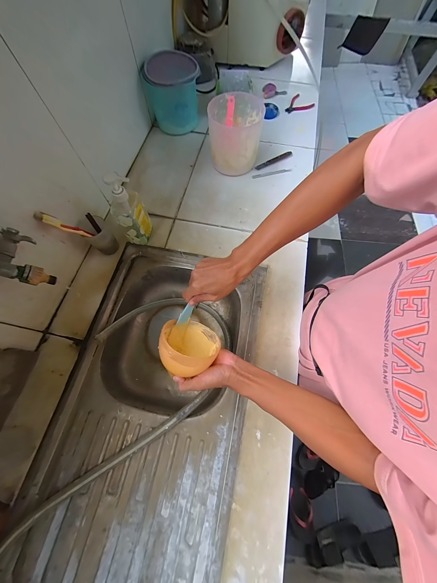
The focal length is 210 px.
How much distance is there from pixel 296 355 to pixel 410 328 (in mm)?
298

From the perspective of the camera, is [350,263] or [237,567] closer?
[237,567]

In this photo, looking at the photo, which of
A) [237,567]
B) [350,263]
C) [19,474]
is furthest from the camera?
[350,263]

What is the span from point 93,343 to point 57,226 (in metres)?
0.273

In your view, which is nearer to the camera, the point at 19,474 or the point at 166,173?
the point at 19,474

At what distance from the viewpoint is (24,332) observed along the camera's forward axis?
456 millimetres

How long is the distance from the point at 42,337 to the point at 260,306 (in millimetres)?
538

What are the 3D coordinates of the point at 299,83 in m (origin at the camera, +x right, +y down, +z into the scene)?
(0.338, -0.868, 0.872)

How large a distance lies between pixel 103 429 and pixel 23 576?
9.54 inches

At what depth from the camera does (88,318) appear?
20.80 inches

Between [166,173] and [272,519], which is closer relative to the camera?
[272,519]

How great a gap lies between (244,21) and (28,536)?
1.609 meters

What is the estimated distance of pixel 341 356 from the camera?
1.060 ft

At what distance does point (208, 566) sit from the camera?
364 millimetres

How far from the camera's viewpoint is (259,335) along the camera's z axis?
50.9cm

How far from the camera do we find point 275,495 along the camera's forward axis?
0.393m

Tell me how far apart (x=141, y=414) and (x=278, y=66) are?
137.0 cm

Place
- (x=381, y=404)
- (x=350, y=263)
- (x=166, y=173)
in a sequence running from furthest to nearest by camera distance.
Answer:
(x=350, y=263)
(x=166, y=173)
(x=381, y=404)

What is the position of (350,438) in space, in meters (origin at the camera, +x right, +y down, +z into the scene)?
(0.191, 0.212, 0.301)

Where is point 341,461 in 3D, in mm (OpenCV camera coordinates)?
(175, 241, 296)

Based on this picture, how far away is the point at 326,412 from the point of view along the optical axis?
0.325 m

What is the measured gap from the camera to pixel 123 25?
57.6 cm

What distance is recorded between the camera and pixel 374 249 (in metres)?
1.494
